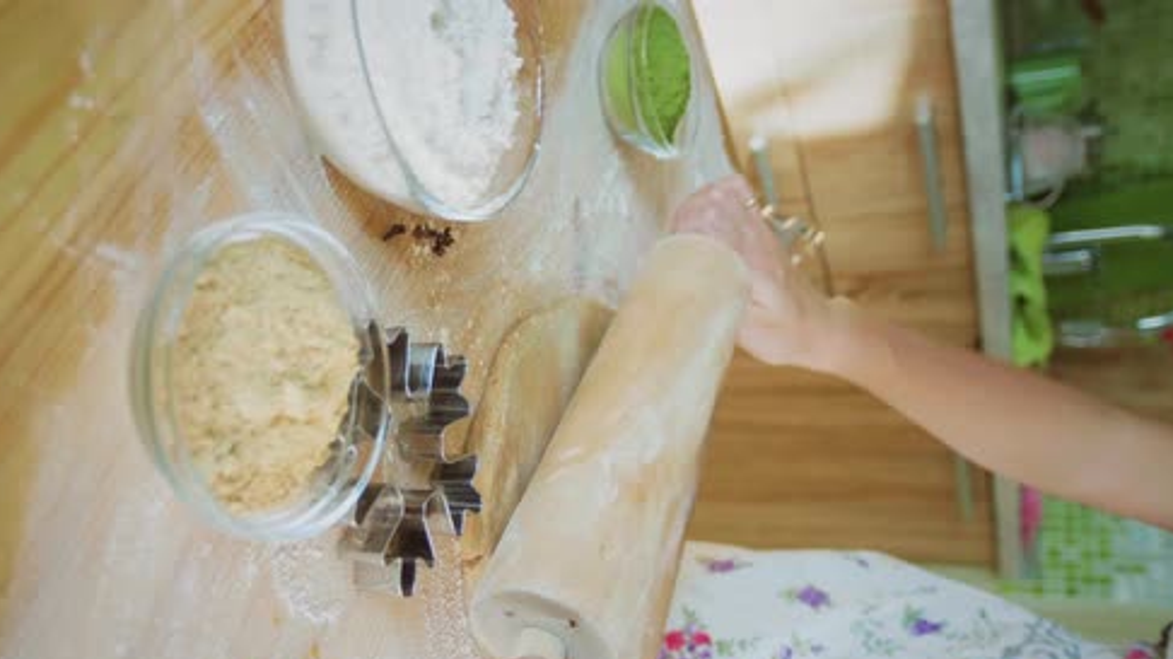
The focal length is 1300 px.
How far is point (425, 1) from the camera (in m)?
0.600
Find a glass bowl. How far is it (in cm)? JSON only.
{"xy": [162, 394], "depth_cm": 47.7}
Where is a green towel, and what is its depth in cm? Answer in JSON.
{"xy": [1029, 286], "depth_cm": 151.3}
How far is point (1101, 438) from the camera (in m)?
0.922
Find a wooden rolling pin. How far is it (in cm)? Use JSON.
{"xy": [616, 476], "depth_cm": 66.9}
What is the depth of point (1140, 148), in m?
1.904
